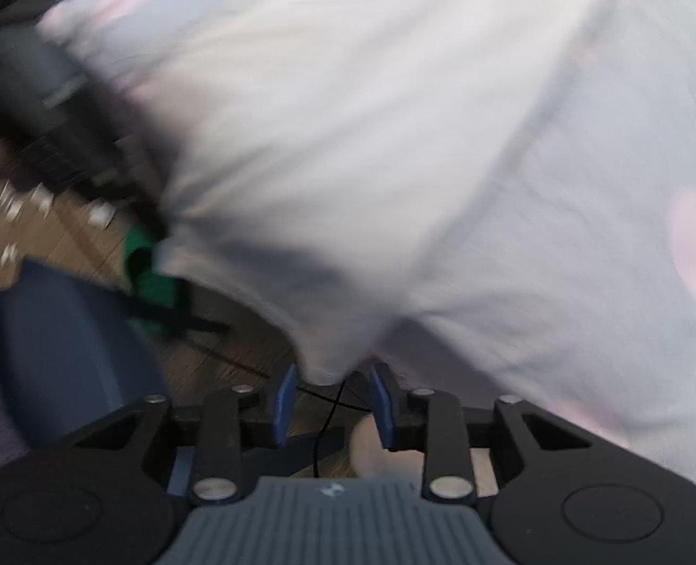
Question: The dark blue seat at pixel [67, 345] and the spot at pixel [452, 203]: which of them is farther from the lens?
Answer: The dark blue seat at pixel [67, 345]

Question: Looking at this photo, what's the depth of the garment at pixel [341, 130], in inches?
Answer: About 8.0 in

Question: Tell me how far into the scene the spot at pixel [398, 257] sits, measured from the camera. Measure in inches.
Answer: About 7.4 in

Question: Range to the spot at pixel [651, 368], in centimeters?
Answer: About 15.5 cm

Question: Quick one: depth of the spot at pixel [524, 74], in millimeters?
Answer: About 207 mm

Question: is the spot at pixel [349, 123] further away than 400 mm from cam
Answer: No

